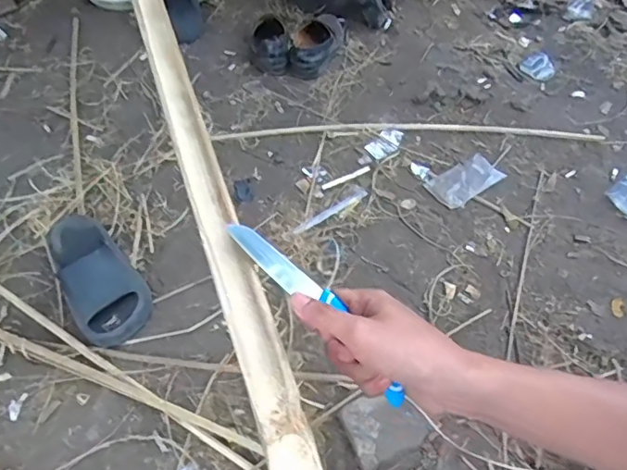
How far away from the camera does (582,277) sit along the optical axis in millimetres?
988

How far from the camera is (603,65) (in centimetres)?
139.9

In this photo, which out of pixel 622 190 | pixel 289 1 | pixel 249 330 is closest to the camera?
pixel 249 330

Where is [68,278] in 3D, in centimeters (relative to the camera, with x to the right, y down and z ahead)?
(-40.6, 7.3, 94.6)

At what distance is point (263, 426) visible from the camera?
359 mm

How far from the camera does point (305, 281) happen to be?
1.389ft

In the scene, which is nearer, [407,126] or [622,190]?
[622,190]

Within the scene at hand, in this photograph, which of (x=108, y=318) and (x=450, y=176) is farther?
(x=450, y=176)

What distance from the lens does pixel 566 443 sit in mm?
339

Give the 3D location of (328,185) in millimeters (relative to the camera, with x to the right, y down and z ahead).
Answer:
(32, -104, 1155)

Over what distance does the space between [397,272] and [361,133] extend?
372 mm

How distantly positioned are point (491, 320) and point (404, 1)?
1.011 meters

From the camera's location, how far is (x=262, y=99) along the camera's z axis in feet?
4.285

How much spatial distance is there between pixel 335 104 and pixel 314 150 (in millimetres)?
152

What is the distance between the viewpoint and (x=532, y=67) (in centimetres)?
136.7

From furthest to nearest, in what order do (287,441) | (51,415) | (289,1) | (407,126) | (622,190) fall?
1. (289,1)
2. (407,126)
3. (622,190)
4. (51,415)
5. (287,441)

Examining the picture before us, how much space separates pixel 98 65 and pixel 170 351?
80.1 centimetres

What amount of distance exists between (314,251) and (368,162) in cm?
26.9

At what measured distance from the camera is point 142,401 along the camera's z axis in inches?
34.45

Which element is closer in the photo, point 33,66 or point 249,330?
point 249,330

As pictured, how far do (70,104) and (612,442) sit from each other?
1.292 metres

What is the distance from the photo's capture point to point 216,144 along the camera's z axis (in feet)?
4.055

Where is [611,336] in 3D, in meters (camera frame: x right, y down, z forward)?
(0.510, 0.173, 0.907)
